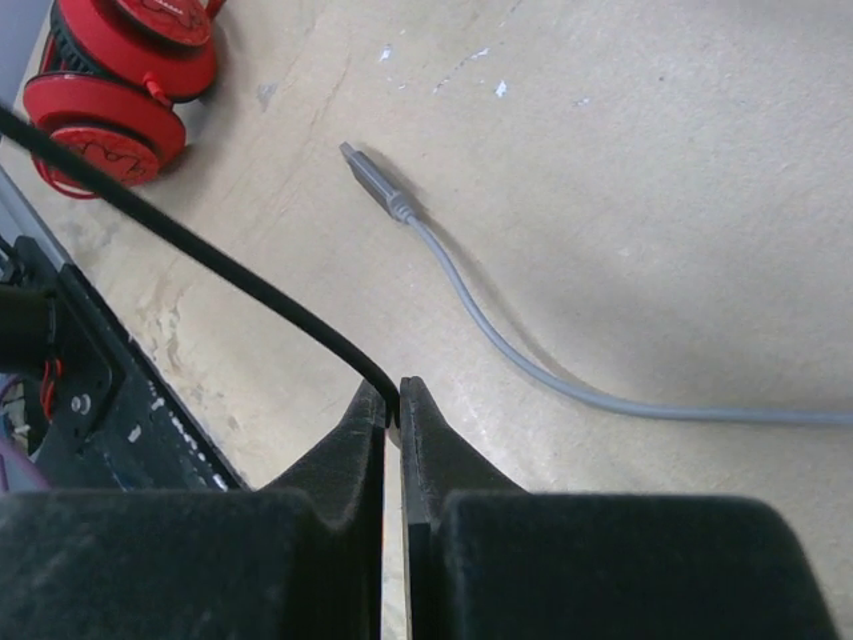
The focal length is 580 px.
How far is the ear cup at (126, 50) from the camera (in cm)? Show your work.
Physical size ≈ 7.9 cm
Endpoints: (64, 50), (215, 50)
Apparent size = 215 - 64 = 151 px
Distance from the camera = focal length * physical size / apparent size = 580 * 7.9 / 151 = 30.3 cm
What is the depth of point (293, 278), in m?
0.304
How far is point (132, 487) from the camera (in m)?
0.358
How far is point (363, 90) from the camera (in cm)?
29.1
